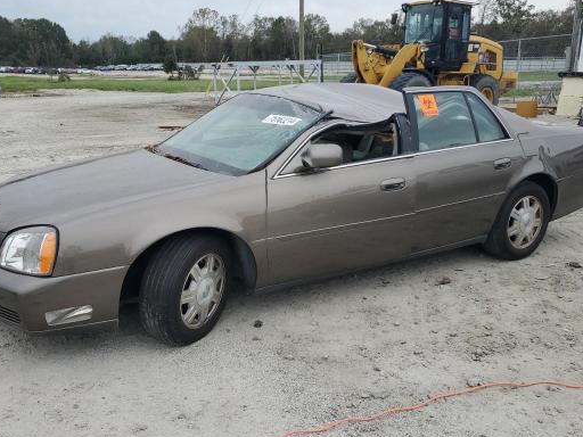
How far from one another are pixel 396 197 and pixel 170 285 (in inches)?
71.3

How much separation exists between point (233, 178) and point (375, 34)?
220 ft

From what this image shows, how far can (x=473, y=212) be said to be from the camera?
4837 millimetres

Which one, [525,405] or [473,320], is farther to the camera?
[473,320]

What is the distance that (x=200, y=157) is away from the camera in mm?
4240

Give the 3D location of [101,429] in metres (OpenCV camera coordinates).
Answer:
(-0.92, 1.02, 2.86)

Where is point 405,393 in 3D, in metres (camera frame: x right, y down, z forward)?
(0.62, 0.95, 3.26)

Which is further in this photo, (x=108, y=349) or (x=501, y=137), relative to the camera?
(x=501, y=137)

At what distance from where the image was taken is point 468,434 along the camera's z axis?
293 centimetres

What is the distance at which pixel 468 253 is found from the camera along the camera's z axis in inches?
216

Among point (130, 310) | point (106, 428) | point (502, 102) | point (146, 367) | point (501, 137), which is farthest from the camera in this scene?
point (502, 102)

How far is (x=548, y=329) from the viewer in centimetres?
405

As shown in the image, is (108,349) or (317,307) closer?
(108,349)

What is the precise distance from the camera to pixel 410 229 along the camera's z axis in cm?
447

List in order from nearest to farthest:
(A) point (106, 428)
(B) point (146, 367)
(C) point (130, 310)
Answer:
(A) point (106, 428), (B) point (146, 367), (C) point (130, 310)

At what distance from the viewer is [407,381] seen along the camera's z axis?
3366 mm

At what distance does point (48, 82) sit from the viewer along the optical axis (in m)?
44.5

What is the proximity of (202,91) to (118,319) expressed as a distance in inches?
1188

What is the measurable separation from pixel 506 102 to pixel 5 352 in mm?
22540

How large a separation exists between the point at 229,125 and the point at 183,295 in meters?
1.57

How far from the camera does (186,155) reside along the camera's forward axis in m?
4.35

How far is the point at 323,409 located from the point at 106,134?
455 inches

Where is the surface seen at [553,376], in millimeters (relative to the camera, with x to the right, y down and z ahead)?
(1504, 904, 3473)
